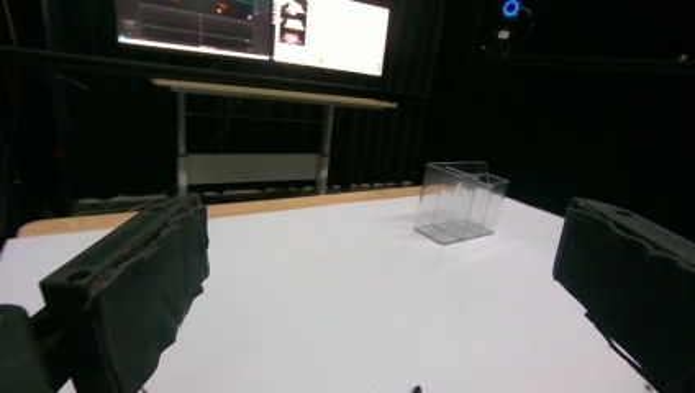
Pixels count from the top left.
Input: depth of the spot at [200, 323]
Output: 0.282 metres
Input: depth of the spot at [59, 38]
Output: 1.297 metres
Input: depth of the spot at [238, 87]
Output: 1.259 metres
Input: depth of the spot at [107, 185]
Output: 1.799 metres
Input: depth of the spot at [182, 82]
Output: 1.171 metres
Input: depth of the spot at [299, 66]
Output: 1.790 metres
